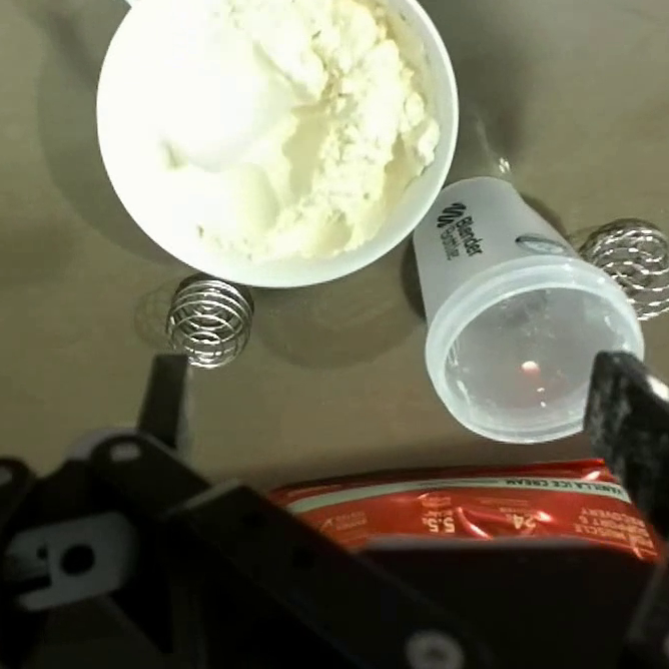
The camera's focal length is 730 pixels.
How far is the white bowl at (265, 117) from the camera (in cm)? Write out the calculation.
True size ≈ 16.3 cm
Edge pixels: (97, 117), (458, 117)
Apparent size = 458 - 97 = 361 px
Distance = focal length × true size / apparent size = 730 × 16.3 / 361 = 33.0 cm
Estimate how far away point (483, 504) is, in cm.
48.5
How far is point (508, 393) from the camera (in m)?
0.348
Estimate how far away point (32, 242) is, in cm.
45.0
